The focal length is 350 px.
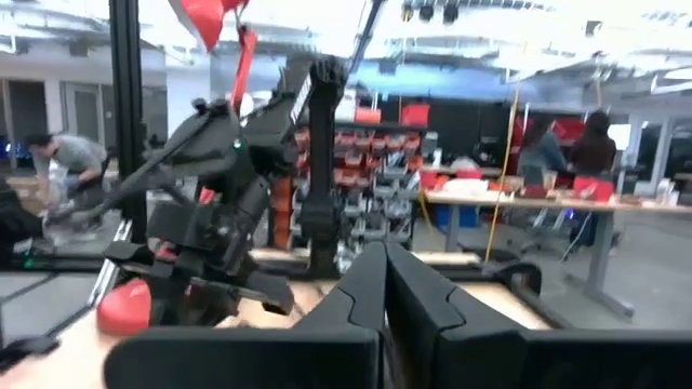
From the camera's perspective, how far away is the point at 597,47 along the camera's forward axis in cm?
410.6

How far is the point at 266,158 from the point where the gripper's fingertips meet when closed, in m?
0.304

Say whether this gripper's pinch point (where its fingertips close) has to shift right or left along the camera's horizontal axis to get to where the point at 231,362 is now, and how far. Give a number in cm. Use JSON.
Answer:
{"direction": "left", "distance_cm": 2.2}

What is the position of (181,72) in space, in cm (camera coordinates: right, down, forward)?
(-215.0, -160.5, 449.2)

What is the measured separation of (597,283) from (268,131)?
3099 mm

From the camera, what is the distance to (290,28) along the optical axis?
4.085m

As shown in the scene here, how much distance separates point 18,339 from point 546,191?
2776 mm

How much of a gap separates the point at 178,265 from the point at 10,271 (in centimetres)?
57.7

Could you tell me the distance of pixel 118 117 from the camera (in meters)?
0.606

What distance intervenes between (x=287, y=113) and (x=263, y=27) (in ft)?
13.767

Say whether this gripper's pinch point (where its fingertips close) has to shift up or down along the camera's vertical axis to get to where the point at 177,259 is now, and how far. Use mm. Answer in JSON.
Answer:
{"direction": "down", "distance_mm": 39}

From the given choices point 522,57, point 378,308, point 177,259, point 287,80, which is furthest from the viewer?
point 522,57

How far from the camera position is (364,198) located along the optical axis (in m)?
2.426

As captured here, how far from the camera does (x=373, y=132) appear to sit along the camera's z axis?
7.658ft

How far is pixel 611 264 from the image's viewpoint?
3.324 m

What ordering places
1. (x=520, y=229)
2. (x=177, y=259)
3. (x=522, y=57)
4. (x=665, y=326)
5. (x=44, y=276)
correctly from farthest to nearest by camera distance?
1. (x=522, y=57)
2. (x=520, y=229)
3. (x=665, y=326)
4. (x=44, y=276)
5. (x=177, y=259)

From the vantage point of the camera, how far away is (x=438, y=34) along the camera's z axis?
4.190m

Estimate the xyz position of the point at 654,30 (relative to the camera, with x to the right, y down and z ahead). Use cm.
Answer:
(347.1, -188.0, 392.1)

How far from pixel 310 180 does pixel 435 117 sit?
4134 millimetres

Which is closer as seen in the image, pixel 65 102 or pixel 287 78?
pixel 287 78

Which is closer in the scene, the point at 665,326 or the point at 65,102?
the point at 665,326

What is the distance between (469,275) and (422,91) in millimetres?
4092

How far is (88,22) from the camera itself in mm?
4005

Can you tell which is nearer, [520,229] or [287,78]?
[287,78]

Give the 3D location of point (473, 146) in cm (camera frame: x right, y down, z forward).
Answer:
(161.1, -65.0, 447.8)

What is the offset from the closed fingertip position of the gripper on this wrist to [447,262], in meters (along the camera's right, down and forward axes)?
(0.213, 0.127, 0.674)

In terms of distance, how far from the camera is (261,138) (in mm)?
399
